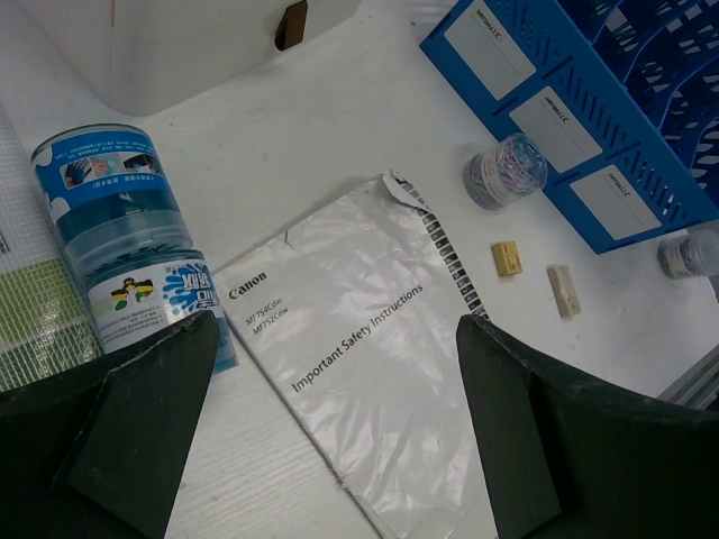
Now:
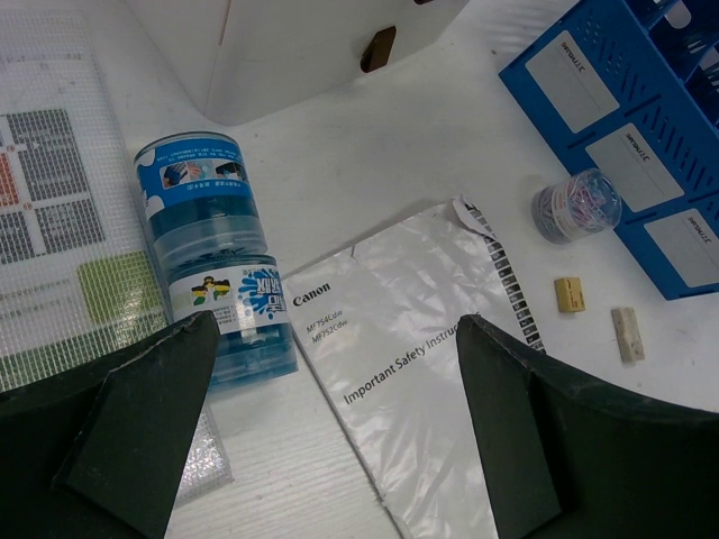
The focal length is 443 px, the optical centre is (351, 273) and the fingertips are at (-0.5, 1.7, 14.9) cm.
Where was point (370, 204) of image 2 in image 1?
[300, 187]
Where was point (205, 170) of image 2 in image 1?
[111, 165]
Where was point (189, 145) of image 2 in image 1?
[90, 139]
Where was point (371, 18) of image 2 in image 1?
out of view
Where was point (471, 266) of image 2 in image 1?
[408, 240]
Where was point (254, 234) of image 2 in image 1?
[175, 228]
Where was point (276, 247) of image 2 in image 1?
[205, 240]
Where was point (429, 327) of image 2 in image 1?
[372, 305]
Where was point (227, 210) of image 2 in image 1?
[143, 206]
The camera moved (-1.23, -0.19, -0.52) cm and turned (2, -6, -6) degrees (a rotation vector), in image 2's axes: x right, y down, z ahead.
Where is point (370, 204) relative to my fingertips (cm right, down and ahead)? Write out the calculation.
Match in image 1: (300, 187)
Lens distortion: small
Corrected for the turn = (300, 187) rotated by (-2, 6, 6) degrees = (355, 201)
Parallax in x = 355 - 370 = -15 px
Pixels from centre = 355 - 351 = 4 px
Depth = (focal length · move right - pixels from centre · move ahead) / parallax = (443 · (-1.23) - 4 · (-0.52)) / (-15) = (-544.89 - (-2.08)) / (-15) = -542.81 / (-15) = 36.2 cm
Right of the camera = (x - centre x) · depth / focal length = (370 - 351) · 36.2 / 443 = 1.6 cm
Down from the camera = (y - centre y) · depth / focal length = (204 - 273) · 36.2 / 443 = -5.6 cm
Offset = (right, down, depth) - fingertips = (1.6, -5.6, 36.2) - (-0.5, 1.7, 14.9) = (2.1, -7.3, 21.3) cm
Between the fingers? no
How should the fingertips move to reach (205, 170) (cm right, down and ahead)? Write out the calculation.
Match in image 1: (111, 165)
Lens distortion: small
Corrected for the turn = (111, 165) rotated by (-2, 6, 6) degrees = (180, 165)
Parallax in x = 180 - 205 = -25 px
Pixels from centre = 180 - 351 = -171 px
Depth = (focal length · move right - pixels from centre · move ahead) / parallax = (443 · (-1.23) - (-171) · (-0.52)) / (-25) = (-544.89 - 88.92) / (-25) = -633.81 / (-25) = 25.4 cm
Right of the camera = (x - centre x) · depth / focal length = (205 - 351) · 25.4 / 443 = -8.4 cm
Down from the camera = (y - centre y) · depth / focal length = (170 - 273) · 25.4 / 443 = -5.9 cm
Offset = (right, down, depth) - fingertips = (-8.4, -5.9, 25.4) - (-0.5, 1.7, 14.9) = (-7.9, -7.6, 10.5) cm
Between the fingers? no
